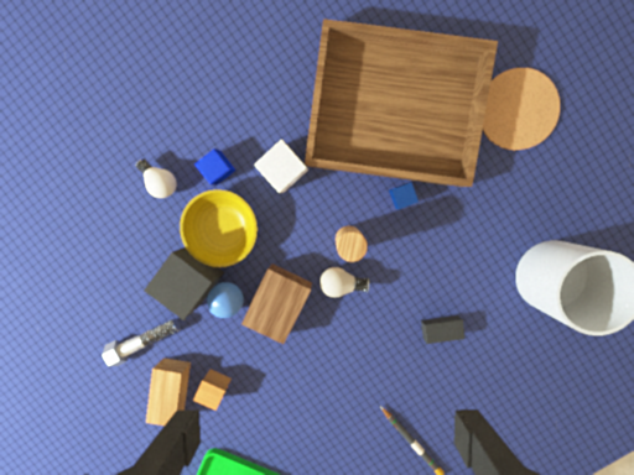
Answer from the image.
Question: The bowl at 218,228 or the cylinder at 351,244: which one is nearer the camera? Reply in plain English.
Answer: For the bowl at 218,228 versus the cylinder at 351,244, closer to the camera is the cylinder.

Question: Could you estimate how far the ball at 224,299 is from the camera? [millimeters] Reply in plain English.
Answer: The ball at 224,299 lies at roughly 428 mm from the camera.

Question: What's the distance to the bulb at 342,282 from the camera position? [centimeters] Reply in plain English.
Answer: The distance from the camera to the bulb at 342,282 is 43.0 cm.

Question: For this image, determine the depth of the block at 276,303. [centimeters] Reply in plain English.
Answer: In this image, the depth of the block at 276,303 is roughly 43.2 cm.

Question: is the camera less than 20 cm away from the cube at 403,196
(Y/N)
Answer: N

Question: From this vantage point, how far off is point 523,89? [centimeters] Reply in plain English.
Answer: Measured from the camera, point 523,89 is 42.7 cm away.

